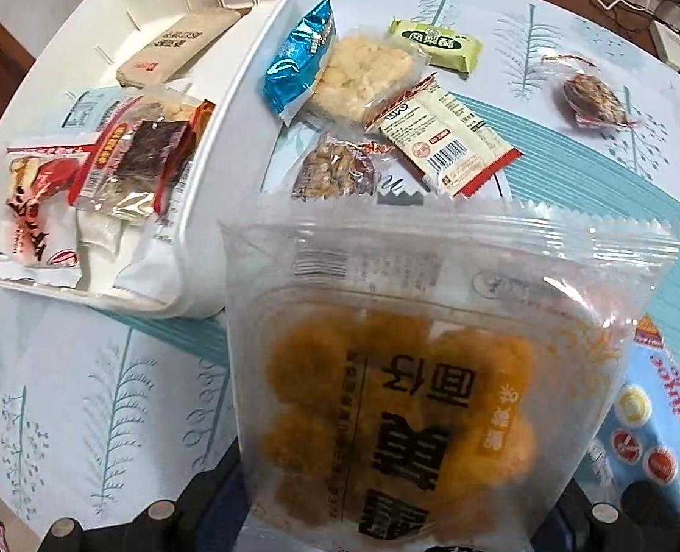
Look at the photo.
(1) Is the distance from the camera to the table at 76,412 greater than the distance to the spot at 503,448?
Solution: yes
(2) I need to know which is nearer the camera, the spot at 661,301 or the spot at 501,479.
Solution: spot at 501,479
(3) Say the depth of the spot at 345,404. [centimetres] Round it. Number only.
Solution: 7
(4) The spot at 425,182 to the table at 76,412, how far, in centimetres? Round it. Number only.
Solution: 24
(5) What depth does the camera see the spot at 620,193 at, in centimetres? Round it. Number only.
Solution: 17
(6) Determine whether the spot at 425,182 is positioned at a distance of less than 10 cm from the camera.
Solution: no
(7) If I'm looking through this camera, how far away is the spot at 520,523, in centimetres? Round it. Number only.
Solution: 6
